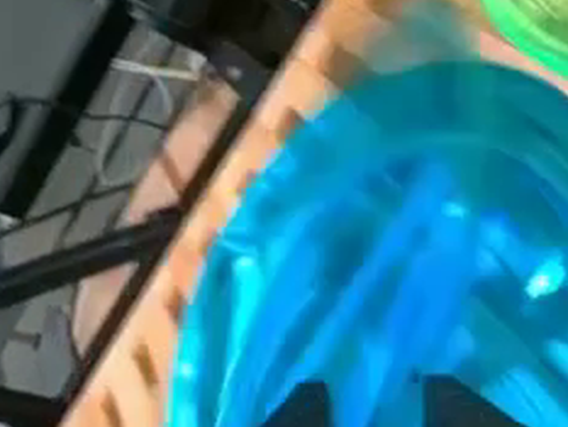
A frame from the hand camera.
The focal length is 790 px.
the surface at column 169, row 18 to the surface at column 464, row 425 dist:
0.447 meters
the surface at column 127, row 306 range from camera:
0.688 meters
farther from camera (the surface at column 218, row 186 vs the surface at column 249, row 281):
the surface at column 218, row 186
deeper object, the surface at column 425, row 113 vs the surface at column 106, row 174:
the surface at column 106, row 174
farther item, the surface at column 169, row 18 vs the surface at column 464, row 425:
the surface at column 169, row 18
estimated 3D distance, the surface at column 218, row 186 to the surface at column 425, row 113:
0.114 meters
